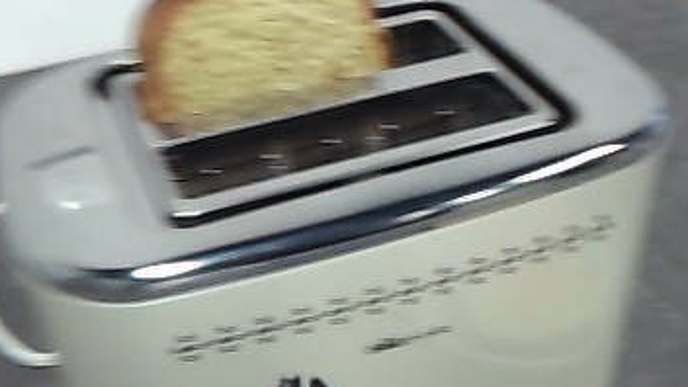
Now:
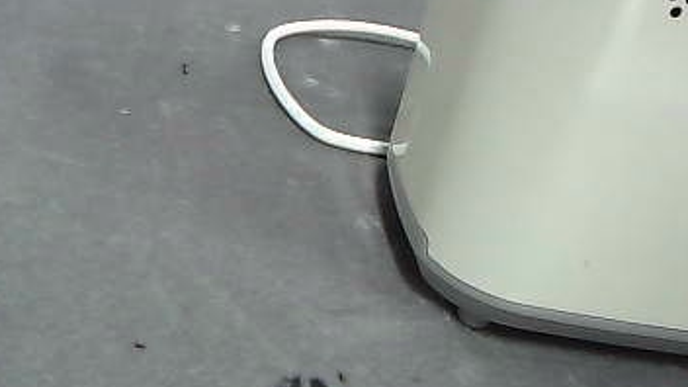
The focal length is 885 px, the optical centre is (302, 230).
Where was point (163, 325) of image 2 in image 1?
out of view
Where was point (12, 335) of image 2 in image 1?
out of view
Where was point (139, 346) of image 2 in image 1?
out of view
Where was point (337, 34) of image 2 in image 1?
hidden
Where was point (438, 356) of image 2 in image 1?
out of view
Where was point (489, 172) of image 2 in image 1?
out of view
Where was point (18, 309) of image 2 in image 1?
out of view
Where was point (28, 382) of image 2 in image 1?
out of view
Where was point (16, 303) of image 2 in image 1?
out of view
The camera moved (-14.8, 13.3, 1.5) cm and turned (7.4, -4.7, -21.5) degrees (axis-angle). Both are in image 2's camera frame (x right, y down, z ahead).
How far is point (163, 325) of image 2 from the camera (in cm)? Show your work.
In image 1: out of view, so can't triangulate
Depth ≈ 32.4 cm
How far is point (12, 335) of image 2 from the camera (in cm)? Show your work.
In image 1: out of view, so can't triangulate
Depth ≈ 30.4 cm
